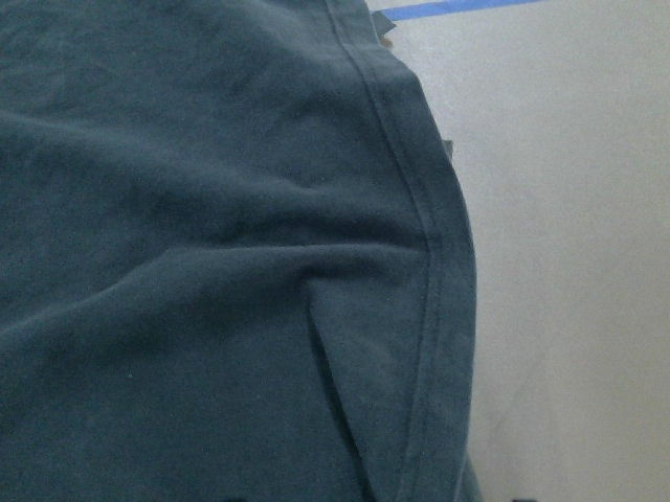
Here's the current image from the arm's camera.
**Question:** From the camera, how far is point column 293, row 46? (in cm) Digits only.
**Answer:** 26.1

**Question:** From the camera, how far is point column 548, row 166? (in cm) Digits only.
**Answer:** 25.1

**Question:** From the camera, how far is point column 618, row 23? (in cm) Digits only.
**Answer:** 28.3

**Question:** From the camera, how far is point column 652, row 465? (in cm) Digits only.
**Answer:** 20.0

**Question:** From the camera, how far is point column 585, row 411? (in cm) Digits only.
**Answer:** 20.8

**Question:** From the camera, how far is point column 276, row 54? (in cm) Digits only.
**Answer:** 25.8

